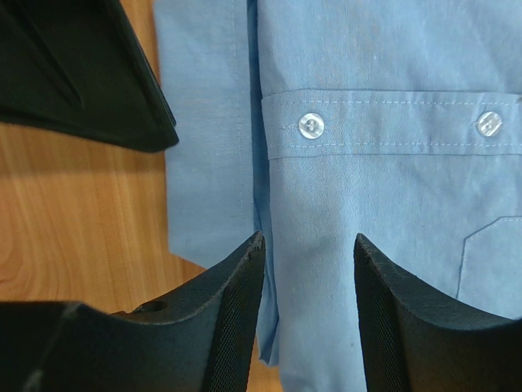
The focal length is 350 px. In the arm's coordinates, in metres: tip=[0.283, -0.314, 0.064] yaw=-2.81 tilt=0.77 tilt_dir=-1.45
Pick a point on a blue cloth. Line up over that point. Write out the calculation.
Blue cloth: pixel (466, 200)
Spot straight below the gripper: (299, 232)
Offset right in the picture ≈ 0.091 m
Offset up in the picture ≈ 0.014 m
Picture right, in the arm's axes = (cos(yaw), sin(yaw)) = (cos(-2.81), sin(-2.81)) = (-0.946, -0.326)
Picture up, in the arm's axes = (-sin(yaw), cos(yaw)) = (0.326, -0.946)
Move = offset right × picture right + offset up × picture up = 0.091 × (-0.946, -0.326) + 0.014 × (0.326, -0.946) = (-0.082, -0.043) m
New position = tip + move = (0.283, -0.314) + (-0.082, -0.043) = (0.201, -0.357) m
Distance to move = √((-0.082)² + (-0.043)²) = 0.093 m
Already lined up (within 0.02 m)? 0.093 ≥ 0.02, so no
